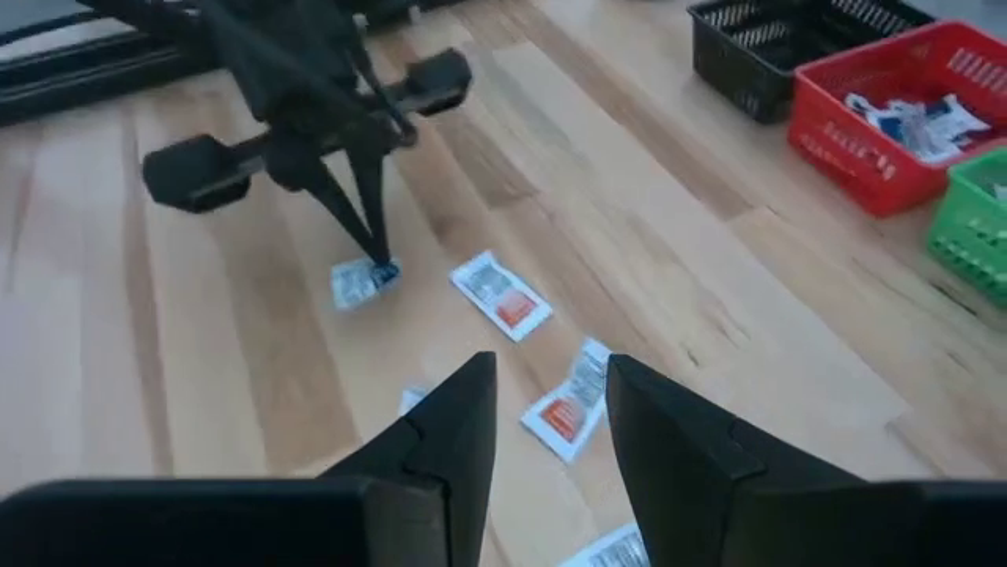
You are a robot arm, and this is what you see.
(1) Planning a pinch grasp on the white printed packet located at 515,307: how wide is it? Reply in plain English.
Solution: To grasp the white printed packet located at 515,307, the gripper must open about 32 millimetres.
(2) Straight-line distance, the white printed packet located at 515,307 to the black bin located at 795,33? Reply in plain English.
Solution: The distance of the white printed packet located at 515,307 from the black bin located at 795,33 is about 390 millimetres.
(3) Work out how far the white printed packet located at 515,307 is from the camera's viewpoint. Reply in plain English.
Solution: The range from the camera to the white printed packet located at 515,307 is 308 millimetres.
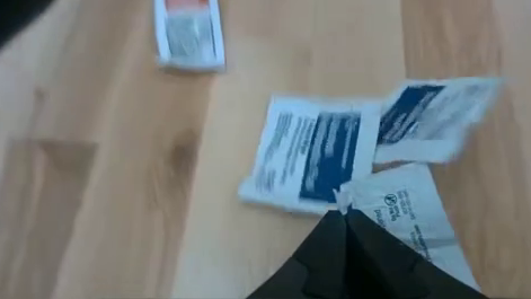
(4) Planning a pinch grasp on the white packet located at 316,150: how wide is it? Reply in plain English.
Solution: To grasp the white packet located at 316,150, the gripper must open about 47 millimetres.
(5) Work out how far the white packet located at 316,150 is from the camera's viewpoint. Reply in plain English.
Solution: The range from the camera to the white packet located at 316,150 is 150 millimetres.
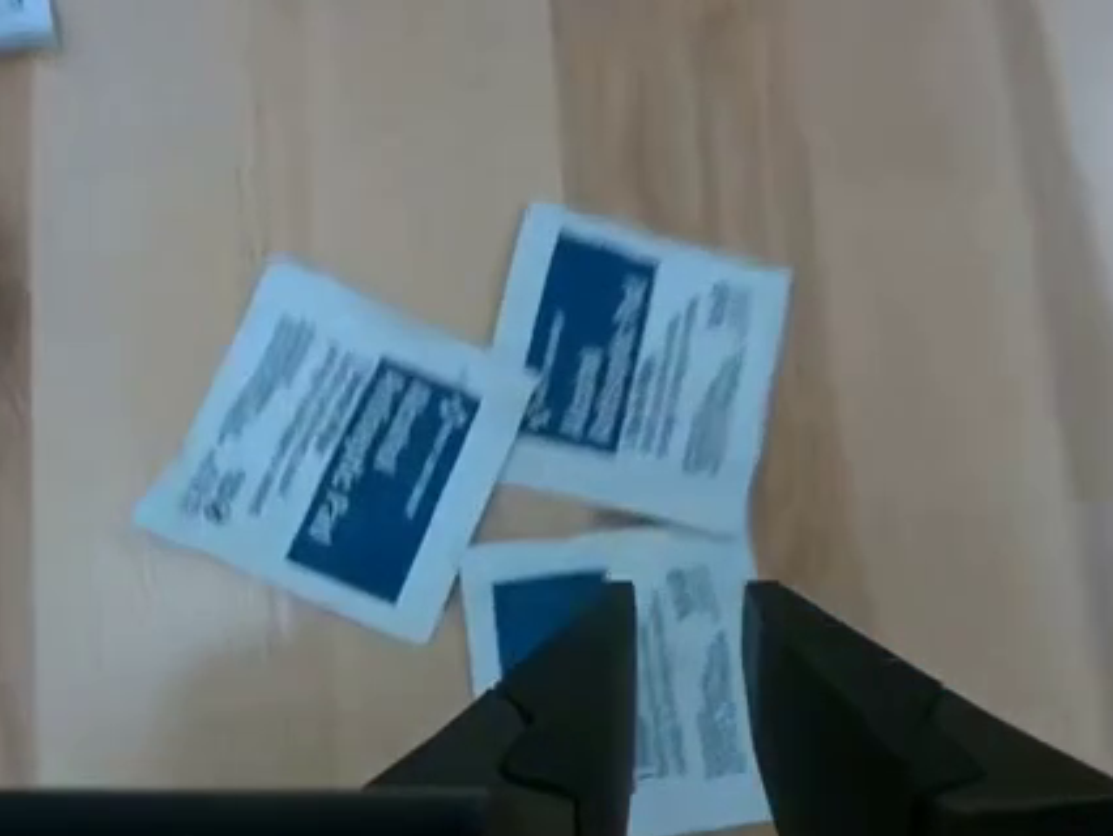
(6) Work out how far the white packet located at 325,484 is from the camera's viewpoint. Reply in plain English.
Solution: The range from the camera to the white packet located at 325,484 is 137 millimetres.
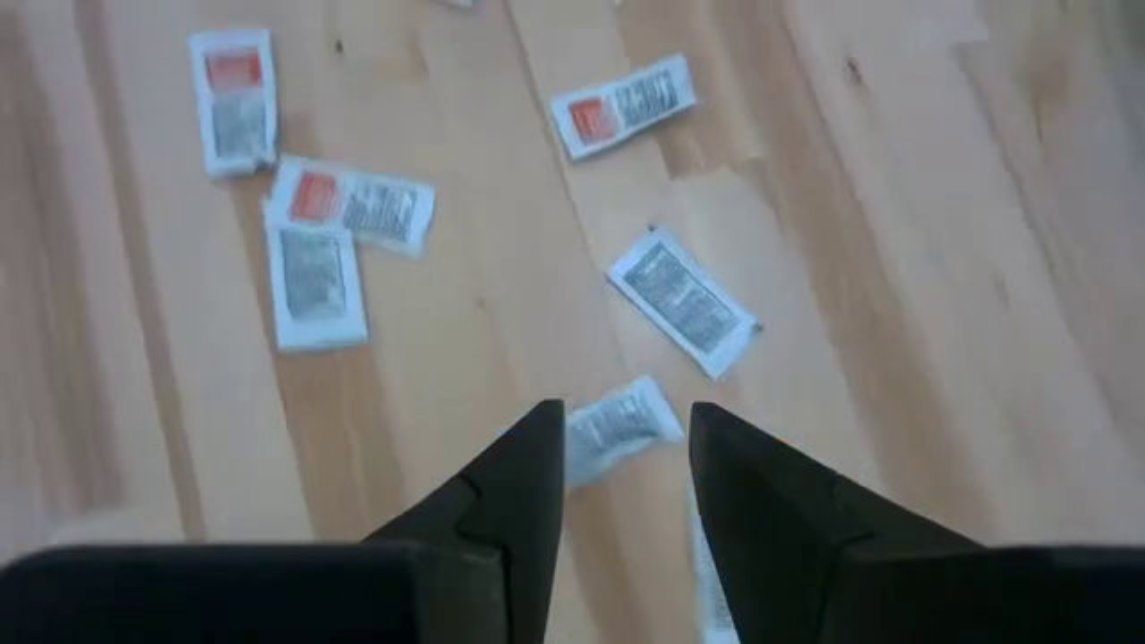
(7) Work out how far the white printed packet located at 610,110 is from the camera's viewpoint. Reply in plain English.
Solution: The range from the camera to the white printed packet located at 610,110 is 254 millimetres.
